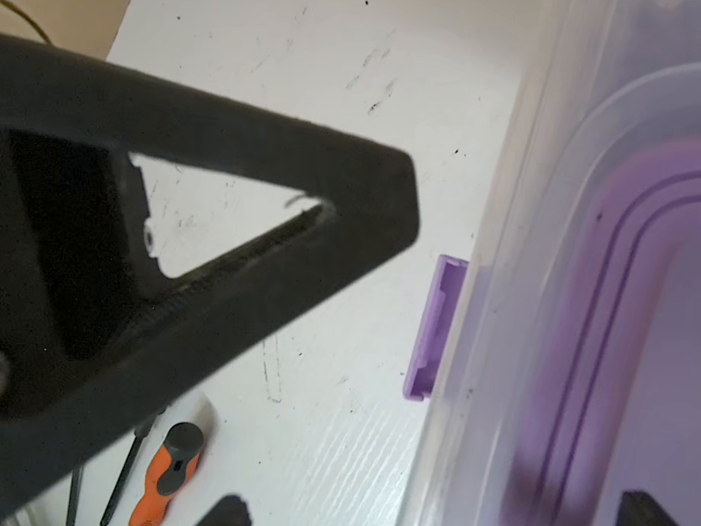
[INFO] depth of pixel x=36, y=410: 7.9 centimetres.
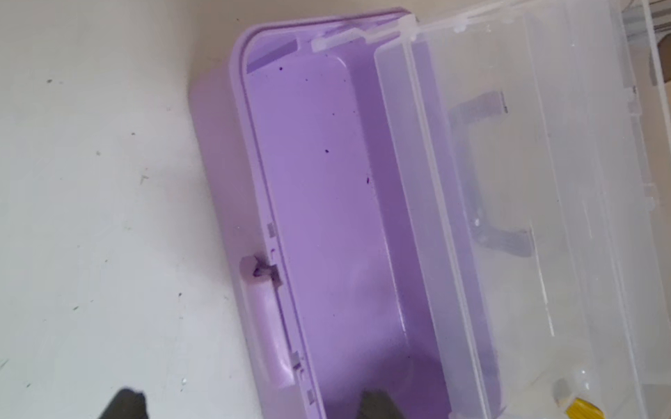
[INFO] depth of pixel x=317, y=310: 33.7 centimetres.
